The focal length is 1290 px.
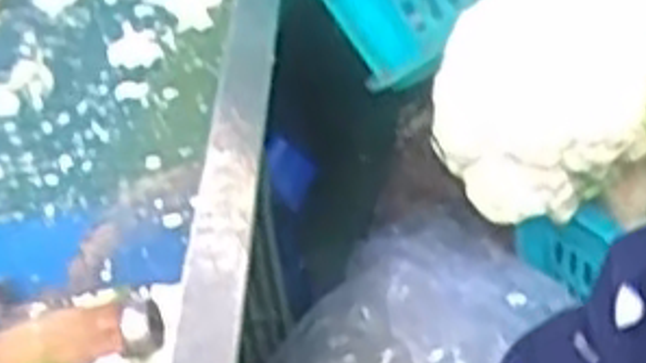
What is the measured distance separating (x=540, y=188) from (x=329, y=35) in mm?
358

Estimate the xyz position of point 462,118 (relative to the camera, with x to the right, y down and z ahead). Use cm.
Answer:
(9.5, -4.3, 88.0)

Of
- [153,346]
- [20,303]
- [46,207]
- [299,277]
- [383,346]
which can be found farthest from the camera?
[299,277]

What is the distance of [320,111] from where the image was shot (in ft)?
4.091

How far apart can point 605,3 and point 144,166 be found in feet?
1.095

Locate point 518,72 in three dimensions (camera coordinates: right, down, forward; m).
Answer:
(0.133, -0.074, 0.875)

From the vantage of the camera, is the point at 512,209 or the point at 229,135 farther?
the point at 512,209

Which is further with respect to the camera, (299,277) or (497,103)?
(299,277)

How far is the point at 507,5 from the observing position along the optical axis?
908 millimetres

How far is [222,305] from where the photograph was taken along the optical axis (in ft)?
2.100

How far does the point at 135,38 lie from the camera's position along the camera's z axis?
1006mm

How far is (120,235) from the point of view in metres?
0.784

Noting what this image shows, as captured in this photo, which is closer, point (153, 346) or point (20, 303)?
point (153, 346)

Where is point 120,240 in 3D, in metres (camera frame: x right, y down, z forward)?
(-0.122, 0.035, 0.780)

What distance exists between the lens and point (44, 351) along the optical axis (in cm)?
65.5

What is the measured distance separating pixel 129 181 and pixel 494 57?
265 mm

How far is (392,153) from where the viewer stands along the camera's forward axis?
62.36 inches

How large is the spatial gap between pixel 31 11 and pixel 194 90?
0.264 meters

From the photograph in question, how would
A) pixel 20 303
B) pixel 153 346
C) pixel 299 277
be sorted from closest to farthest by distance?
pixel 153 346, pixel 20 303, pixel 299 277

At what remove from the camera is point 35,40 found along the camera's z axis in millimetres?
1066

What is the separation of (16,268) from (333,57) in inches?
20.37

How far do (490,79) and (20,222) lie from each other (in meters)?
0.327

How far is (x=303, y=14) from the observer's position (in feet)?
3.579
